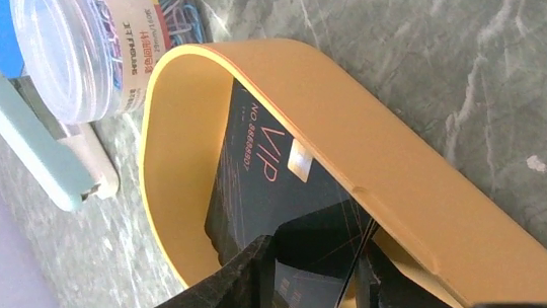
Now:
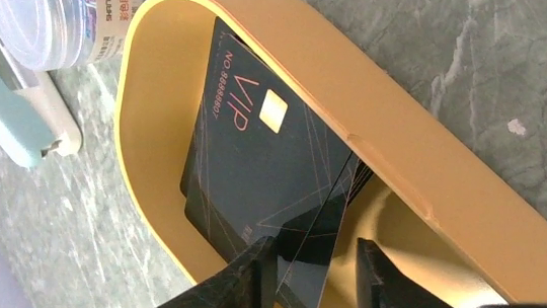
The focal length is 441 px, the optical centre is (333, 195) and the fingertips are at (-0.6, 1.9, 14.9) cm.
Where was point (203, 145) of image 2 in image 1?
[232, 193]
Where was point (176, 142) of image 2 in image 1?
[200, 186]
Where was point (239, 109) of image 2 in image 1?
[268, 160]
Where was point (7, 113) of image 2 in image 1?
[50, 161]
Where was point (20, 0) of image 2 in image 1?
[57, 60]
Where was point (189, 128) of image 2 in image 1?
[212, 173]
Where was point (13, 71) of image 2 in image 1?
[58, 121]
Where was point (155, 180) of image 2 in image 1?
[179, 222]
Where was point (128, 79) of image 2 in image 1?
[150, 129]
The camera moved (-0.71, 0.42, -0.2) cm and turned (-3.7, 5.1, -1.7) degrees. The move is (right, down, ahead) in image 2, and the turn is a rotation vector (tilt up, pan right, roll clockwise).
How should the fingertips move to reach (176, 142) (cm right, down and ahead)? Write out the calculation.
Match in image 1: (200, 186)
Lens distortion: small
Without the rotation = (200, 186) rotated by (3.7, -5.1, 1.7) degrees = (156, 152)
Shift in x = 156 − 176 = -20 px
Pixels from centre = 156 − 333 = -177 px
Depth = (focal length × move right − pixels from centre × move ahead) / shift = (441 × (-0.71) − (-177) × (-0.2)) / (-20) = (-313.11 − 35.4) / (-20) = -348.51 / (-20) = 17.4 cm
Right of the camera = (x − centre x) × depth / focal length = (176 − 333) × 17.4 / 441 = -6.2 cm
Down from the camera = (y − centre y) × depth / focal length = (142 − 195) × 17.4 / 441 = -2.1 cm
Offset = (right, down, depth) − fingertips = (-6.2, -2.1, 17.4) − (-0.6, 1.9, 14.9) = (-5.6, -4.0, 2.5) cm
If I closed now, would that point be between the fingertips? no
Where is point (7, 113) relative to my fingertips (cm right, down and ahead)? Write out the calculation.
Match in image 1: (50, 161)
Lens distortion: small, but there's too little parallax to triangulate reliably
Estimated depth ≈ 26.4 cm
Right of the camera ≈ -19.8 cm
Down from the camera ≈ -4.9 cm
Offset = (right, down, depth) − fingertips = (-19.8, -4.9, 26.4) − (-0.6, 1.9, 14.9) = (-19.2, -6.8, 11.5) cm
If I closed now, would that point be between the fingertips? no
